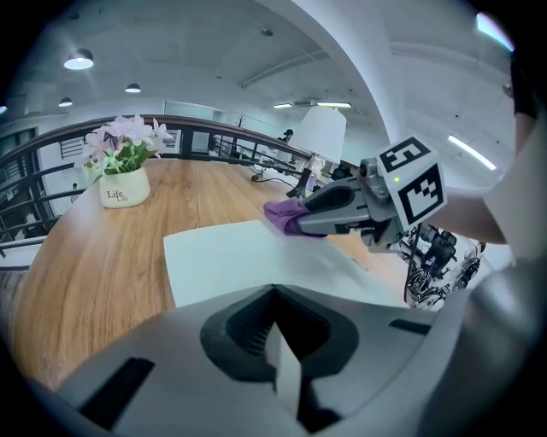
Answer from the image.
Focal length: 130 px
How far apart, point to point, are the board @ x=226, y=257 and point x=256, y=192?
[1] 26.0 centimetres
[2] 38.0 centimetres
2
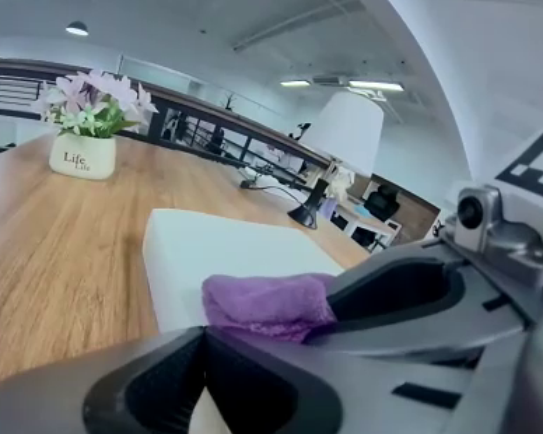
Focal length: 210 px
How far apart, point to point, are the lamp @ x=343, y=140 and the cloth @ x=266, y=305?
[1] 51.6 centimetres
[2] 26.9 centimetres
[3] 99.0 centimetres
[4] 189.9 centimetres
1
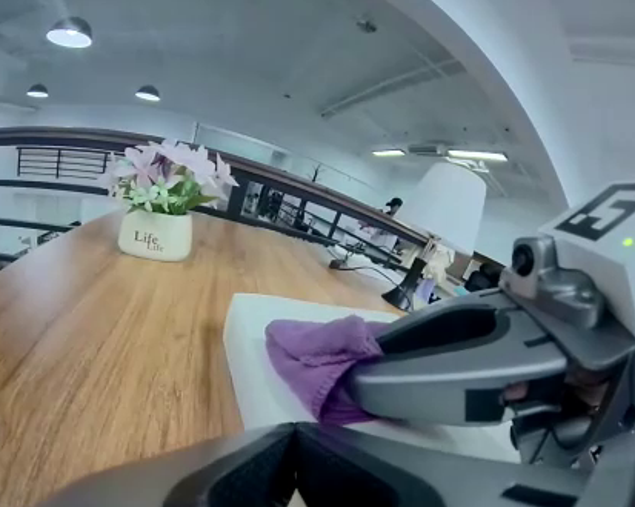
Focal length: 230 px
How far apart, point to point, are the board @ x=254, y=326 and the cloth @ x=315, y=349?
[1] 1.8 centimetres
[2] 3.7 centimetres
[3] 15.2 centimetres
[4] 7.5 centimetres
4
